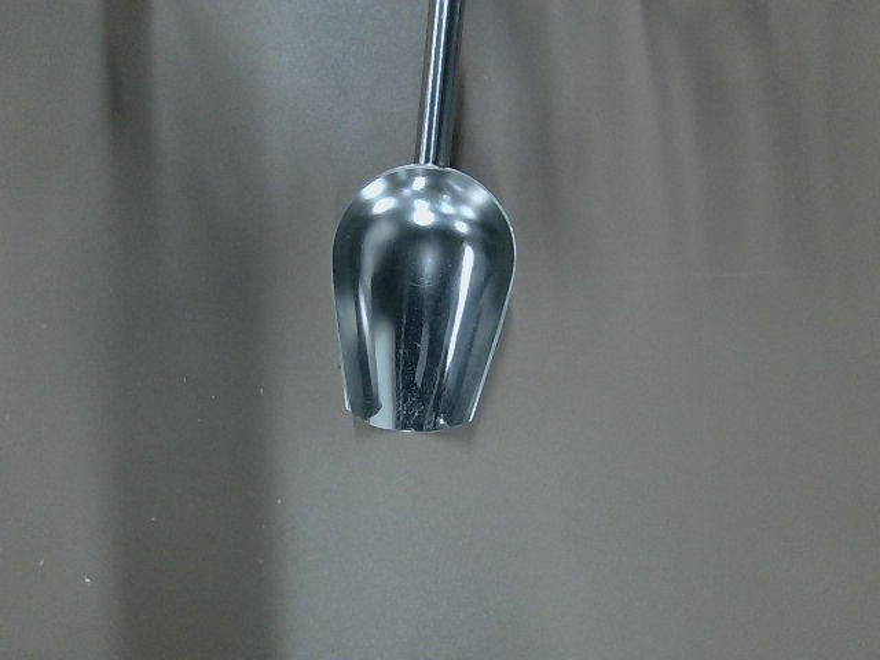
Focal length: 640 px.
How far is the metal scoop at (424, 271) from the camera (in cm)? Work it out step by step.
Real span ≈ 19.5 cm
Opposite edges: (424, 66), (424, 431)
Span in pixels = 431 - 66 = 365 px
Depth = focal length × real span / span in pixels = 640 × 19.5 / 365 = 34.2 cm
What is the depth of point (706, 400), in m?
0.381
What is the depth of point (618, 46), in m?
0.383
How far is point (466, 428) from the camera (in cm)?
37.0
